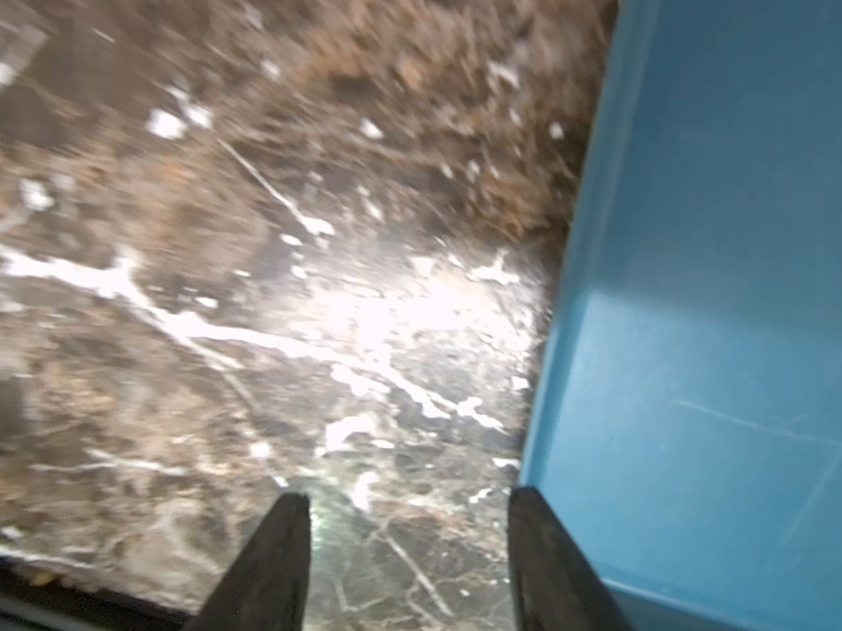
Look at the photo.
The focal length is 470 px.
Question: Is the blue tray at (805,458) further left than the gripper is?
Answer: nope

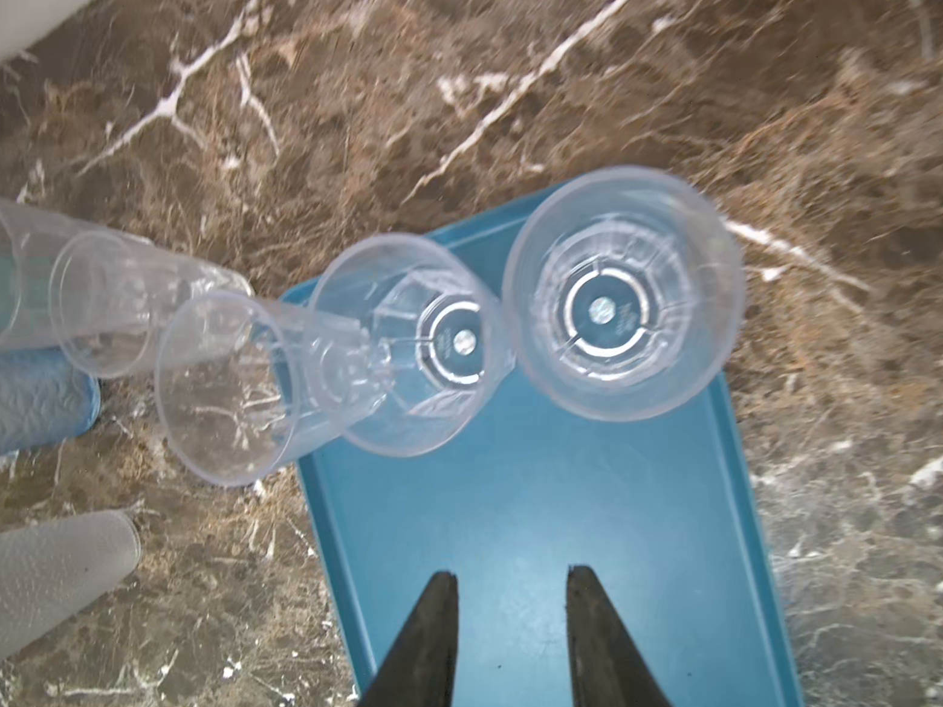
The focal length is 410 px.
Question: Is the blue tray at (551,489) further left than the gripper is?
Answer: nope

